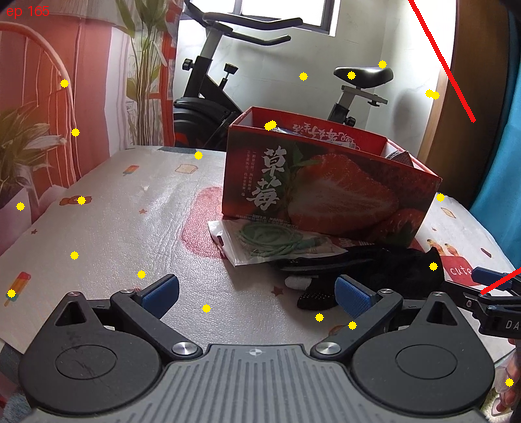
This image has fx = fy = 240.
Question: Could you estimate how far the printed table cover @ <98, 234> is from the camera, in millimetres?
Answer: ~270 millimetres.

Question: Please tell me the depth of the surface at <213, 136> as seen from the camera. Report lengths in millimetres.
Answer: ~919 millimetres.

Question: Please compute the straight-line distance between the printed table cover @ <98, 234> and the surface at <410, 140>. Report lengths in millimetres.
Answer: ~965 millimetres.

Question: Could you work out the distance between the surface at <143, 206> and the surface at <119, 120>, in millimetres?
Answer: ~312 millimetres.

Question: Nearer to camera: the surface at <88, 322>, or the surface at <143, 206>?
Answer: The surface at <88, 322>.

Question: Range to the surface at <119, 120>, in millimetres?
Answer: ~485 millimetres.

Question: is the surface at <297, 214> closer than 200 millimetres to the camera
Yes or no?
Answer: No.

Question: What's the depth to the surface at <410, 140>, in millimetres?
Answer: ~740 millimetres.

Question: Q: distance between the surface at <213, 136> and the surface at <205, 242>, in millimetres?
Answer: ~727 millimetres.

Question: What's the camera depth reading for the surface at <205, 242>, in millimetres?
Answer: ~294 millimetres.

